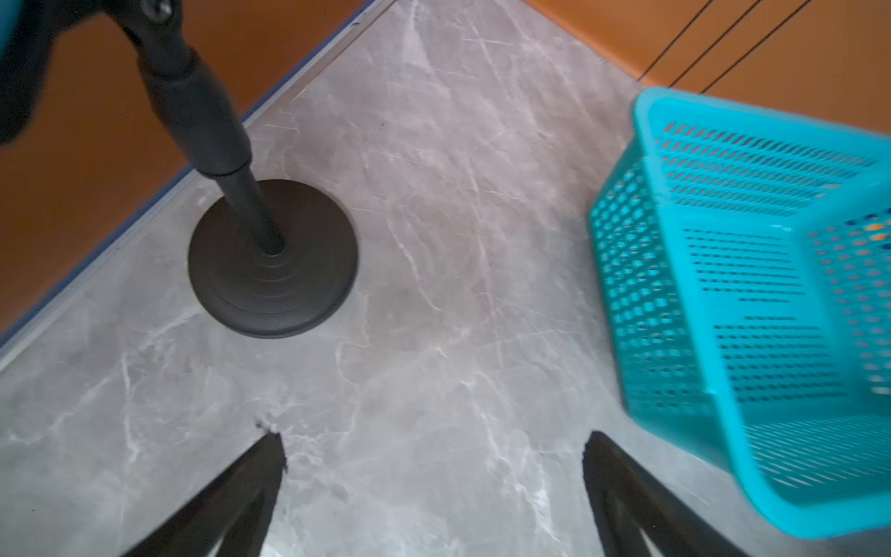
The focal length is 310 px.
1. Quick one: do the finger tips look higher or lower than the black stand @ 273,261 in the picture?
Lower
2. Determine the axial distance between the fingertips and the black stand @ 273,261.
Approx. 0.14 metres
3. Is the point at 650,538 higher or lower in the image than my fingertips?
Lower
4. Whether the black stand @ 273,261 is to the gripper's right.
No
